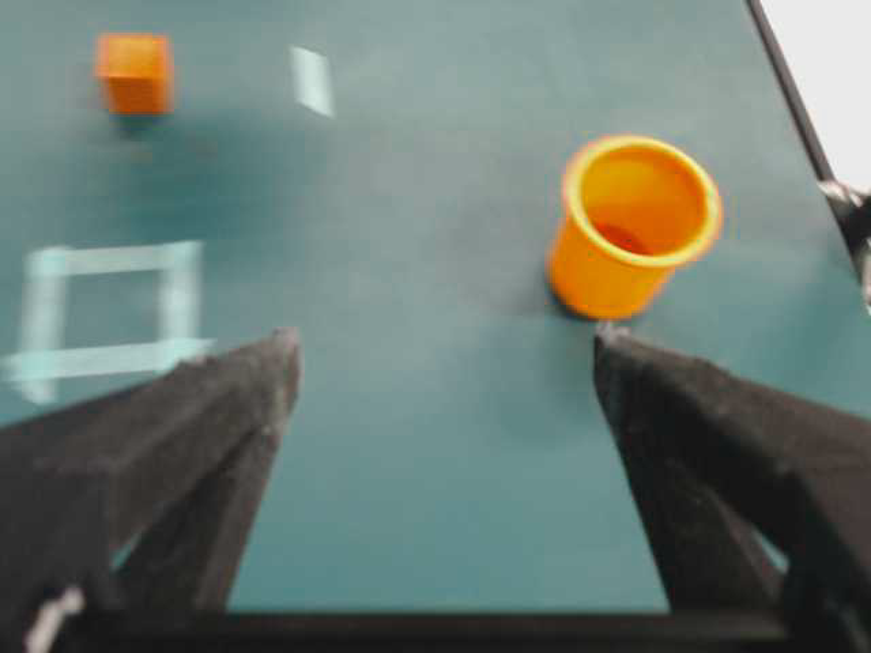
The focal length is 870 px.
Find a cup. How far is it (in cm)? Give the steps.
Pixel: (643, 204)
Edges: (623, 317), (652, 139)
Size in the image = sqrt((652 - 623)^2 + (317 - 139)^2) = 180 px
Real size ≈ 7.6 cm
Depth = focal length * real size / size in the image = 870 * 7.6 / 180 = 36.7 cm
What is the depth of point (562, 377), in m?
0.367
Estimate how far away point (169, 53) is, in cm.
43.3
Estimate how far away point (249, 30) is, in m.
0.445
